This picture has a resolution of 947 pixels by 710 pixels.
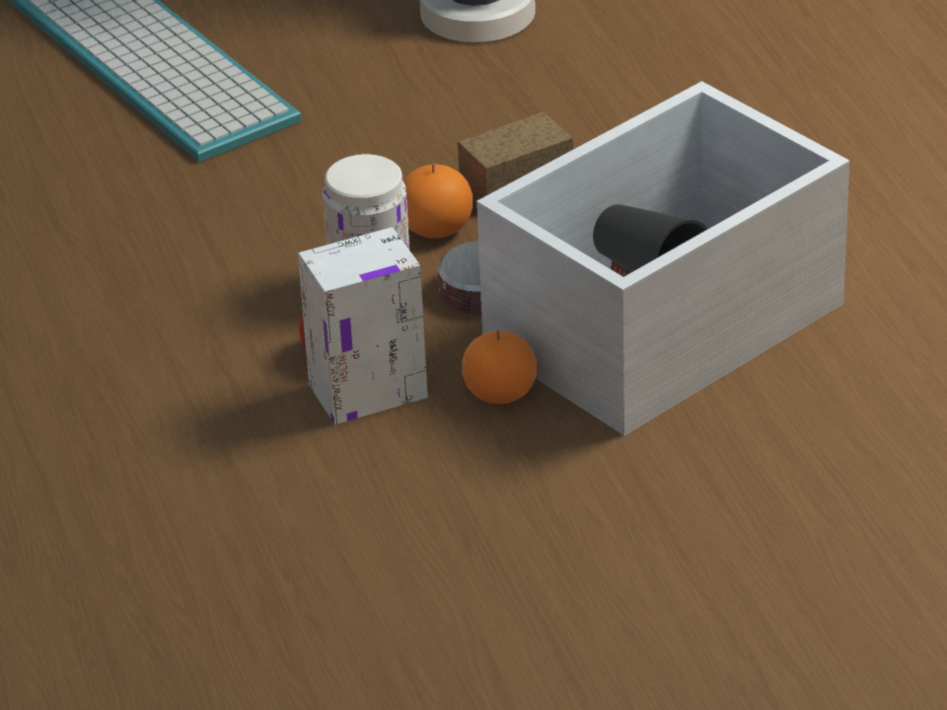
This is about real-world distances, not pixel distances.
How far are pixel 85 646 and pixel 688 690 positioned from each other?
0.529 meters

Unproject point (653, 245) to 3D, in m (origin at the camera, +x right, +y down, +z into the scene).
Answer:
(0.170, -0.104, 3.022)

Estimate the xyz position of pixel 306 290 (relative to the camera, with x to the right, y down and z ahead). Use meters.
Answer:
(-0.157, -0.061, 3.001)

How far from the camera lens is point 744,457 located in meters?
2.977

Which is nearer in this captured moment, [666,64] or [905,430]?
[905,430]

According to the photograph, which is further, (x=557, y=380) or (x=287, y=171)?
(x=287, y=171)

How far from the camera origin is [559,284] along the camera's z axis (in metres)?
2.982

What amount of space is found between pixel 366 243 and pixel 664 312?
0.287 m

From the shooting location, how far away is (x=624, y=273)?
313.6 cm

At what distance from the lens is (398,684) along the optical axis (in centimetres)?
274.7

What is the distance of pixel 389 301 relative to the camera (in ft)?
9.775

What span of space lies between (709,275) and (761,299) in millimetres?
94

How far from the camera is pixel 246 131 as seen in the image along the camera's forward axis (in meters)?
3.425

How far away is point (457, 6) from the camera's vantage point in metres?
3.576

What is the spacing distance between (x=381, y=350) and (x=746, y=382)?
1.164ft

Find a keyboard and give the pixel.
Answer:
(166, 71)

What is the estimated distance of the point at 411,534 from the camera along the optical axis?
2.905 m

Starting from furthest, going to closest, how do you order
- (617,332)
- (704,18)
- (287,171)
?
1. (704,18)
2. (287,171)
3. (617,332)
